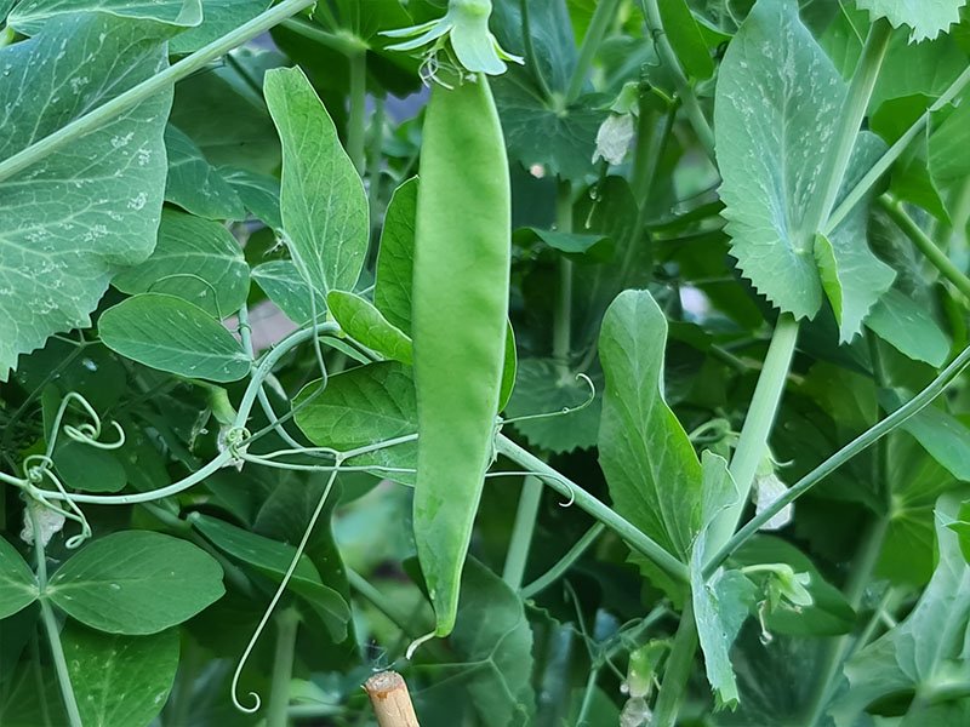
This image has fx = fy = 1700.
How far do you reckon the broad green leaf at 645,429 is from the green pea pod at 460,326?
A: 6.7 cm
B: 13.7 cm
Answer: A: 6.7 cm
How far do you reckon the thin stem at 594,509 is from pixel 959,461?
A: 9.6 cm
B: 4.5 cm
C: 2.1 cm
D: 1.0 cm
Answer: A: 9.6 cm
How far do you reckon pixel 398,456 is from pixel 427,328?
A: 10.4 cm
B: 5.4 cm
C: 19.8 cm
Answer: B: 5.4 cm
From this vantage point, how far off is the thin stem at 594,509?
A: 107.9 cm
B: 16.4 cm
C: 30.7 cm
D: 57.5 cm
Answer: C: 30.7 cm
Which has the lower depth value, pixel 398,456 or the green pea pod at 460,326?
A: pixel 398,456
B: the green pea pod at 460,326
Answer: B: the green pea pod at 460,326
